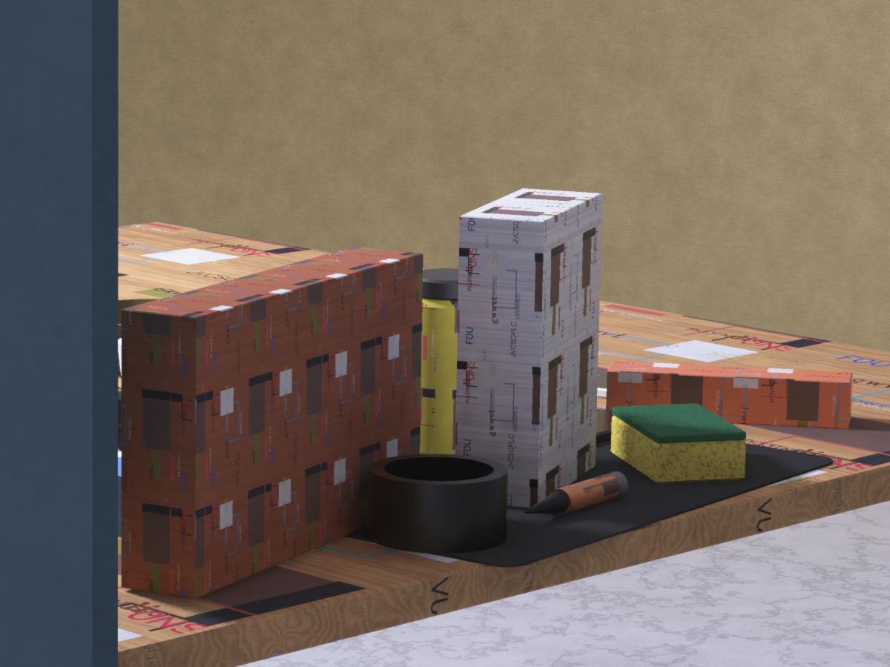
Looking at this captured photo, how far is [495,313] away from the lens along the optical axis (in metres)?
2.45

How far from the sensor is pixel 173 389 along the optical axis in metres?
2.19

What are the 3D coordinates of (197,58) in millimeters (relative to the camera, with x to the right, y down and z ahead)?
(-496, -553, 6913)

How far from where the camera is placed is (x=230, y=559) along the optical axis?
223.8cm

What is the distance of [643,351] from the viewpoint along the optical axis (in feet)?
10.10

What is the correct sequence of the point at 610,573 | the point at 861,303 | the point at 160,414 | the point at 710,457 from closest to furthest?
the point at 160,414, the point at 710,457, the point at 610,573, the point at 861,303

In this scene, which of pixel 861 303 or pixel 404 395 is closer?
pixel 404 395

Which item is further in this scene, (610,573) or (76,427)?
(610,573)

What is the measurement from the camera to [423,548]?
7.654 ft

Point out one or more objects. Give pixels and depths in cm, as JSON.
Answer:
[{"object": "box", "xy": [264, 415], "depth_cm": 225.8}]

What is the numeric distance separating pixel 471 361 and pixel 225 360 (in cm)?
30.0

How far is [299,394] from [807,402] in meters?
0.61

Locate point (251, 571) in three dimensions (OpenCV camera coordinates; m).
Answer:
(-0.127, 0.156, 2.264)

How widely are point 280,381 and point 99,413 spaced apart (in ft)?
0.85

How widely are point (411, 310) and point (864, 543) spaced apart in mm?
3059

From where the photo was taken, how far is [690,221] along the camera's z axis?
6339 mm

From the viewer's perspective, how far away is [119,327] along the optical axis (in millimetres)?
2886

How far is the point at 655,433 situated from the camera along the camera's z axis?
2550 mm
